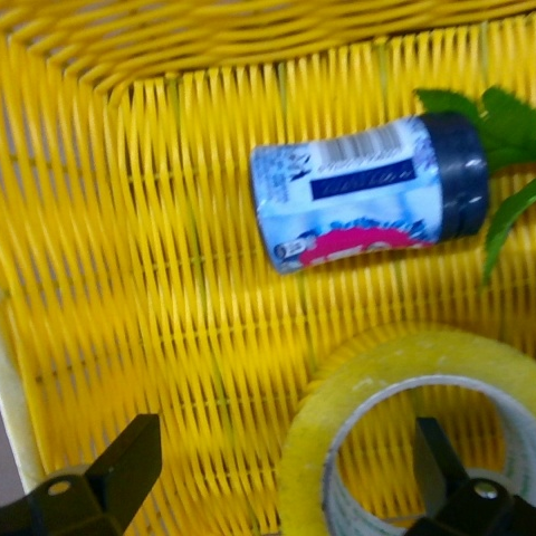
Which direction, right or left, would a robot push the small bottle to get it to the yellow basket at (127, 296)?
left
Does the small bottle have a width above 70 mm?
no
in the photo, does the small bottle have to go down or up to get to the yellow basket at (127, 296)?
down
